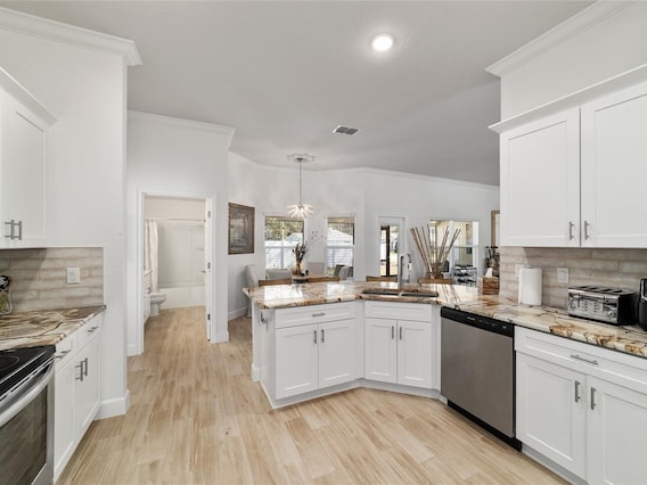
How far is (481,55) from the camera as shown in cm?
245

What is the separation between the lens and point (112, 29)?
92.5 inches

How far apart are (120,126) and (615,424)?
3797mm

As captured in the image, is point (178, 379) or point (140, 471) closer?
point (140, 471)

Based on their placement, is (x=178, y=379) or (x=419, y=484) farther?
(x=178, y=379)

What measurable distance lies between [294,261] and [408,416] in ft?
15.4

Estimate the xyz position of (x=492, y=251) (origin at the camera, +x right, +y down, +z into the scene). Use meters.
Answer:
(4.58, 0.23, 7.82)

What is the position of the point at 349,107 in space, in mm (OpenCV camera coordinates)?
(317, -1605, 3544)

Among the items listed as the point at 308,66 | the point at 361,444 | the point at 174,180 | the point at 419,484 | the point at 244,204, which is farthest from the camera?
the point at 244,204

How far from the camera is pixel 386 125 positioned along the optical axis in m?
4.11

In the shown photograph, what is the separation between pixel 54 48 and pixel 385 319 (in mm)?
3423

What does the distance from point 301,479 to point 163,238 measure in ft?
20.0

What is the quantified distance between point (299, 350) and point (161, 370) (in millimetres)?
1835

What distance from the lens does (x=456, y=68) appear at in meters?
2.67

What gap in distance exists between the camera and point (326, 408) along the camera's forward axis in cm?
259

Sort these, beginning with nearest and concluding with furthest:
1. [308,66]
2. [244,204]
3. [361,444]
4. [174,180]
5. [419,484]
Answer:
[419,484], [361,444], [308,66], [174,180], [244,204]

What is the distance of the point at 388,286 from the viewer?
3.28 m

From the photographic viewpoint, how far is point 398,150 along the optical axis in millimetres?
5279

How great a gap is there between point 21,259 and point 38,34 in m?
1.66

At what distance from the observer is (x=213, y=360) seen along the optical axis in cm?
369

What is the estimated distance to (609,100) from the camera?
169 cm

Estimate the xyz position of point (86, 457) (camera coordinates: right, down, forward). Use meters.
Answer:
(-1.54, 1.40, 2.05)

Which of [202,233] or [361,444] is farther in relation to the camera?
[202,233]
